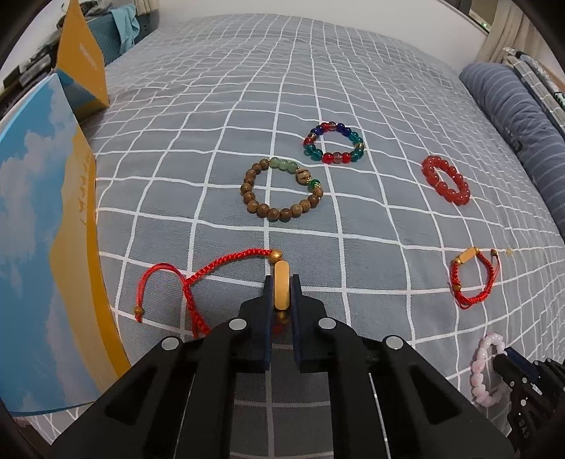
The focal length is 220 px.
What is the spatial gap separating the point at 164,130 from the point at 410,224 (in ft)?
0.839

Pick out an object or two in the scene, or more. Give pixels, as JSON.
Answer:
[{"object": "multicoloured bead bracelet", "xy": [333, 142]}, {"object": "brown wooden bead bracelet", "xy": [281, 191]}, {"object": "red cord bracelet", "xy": [219, 268]}]

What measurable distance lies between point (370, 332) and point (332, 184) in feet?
0.373

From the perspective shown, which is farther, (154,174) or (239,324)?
(154,174)

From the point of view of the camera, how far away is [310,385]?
9.9cm

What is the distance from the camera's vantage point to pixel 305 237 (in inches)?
5.53

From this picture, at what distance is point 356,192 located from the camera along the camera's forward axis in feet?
0.544

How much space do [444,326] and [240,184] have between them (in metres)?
0.191

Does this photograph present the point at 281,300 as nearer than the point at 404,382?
No

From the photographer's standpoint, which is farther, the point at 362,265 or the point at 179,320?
the point at 362,265

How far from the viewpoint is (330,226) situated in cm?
14.6

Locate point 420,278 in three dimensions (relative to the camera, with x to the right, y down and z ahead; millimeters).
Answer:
(102, 34, 133)

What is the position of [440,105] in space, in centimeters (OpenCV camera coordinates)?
(42.3, -33.5, 38.1)

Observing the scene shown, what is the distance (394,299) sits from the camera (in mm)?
125

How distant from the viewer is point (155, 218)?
0.138 metres

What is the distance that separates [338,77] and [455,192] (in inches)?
11.98

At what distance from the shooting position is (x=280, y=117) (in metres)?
0.212

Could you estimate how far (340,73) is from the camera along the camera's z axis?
0.346m
